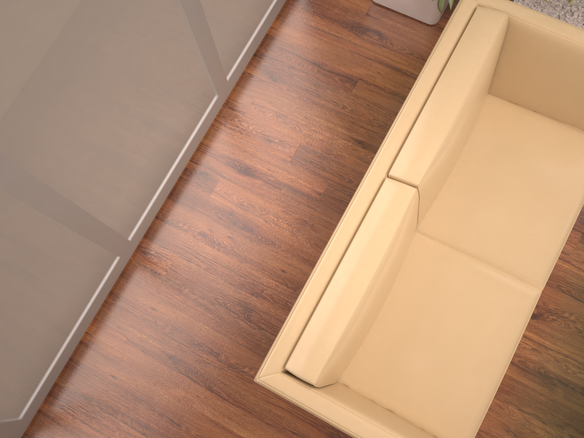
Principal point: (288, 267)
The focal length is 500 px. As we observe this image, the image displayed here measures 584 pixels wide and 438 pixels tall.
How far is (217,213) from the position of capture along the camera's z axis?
2.74 m

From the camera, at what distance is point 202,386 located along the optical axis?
8.39 ft

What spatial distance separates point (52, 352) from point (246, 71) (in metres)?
1.85

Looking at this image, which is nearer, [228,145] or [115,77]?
[115,77]

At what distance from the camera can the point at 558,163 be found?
222cm

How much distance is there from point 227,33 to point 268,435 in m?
2.01

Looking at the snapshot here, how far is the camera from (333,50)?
289 centimetres

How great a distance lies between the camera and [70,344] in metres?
2.55

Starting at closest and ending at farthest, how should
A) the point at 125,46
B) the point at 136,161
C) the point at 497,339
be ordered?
the point at 125,46 → the point at 497,339 → the point at 136,161

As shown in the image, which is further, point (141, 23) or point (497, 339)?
point (497, 339)

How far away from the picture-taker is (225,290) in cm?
265

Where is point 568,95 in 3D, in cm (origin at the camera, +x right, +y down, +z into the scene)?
(119, -73, 214)

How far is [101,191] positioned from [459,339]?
5.41 feet

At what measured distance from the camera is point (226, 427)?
251cm

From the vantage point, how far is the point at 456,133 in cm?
190

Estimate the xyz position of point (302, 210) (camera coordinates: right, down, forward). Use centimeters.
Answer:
(8, -31, 271)

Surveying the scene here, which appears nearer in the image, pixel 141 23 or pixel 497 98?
pixel 141 23

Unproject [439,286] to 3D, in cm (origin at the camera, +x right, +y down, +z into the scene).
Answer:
(65, 8, 216)

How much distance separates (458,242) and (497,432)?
96cm

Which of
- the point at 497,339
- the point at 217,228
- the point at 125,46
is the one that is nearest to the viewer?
the point at 125,46

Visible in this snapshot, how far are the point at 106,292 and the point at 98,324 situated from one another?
17 centimetres

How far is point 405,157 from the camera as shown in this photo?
1.86 m

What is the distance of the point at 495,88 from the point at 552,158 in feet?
1.35
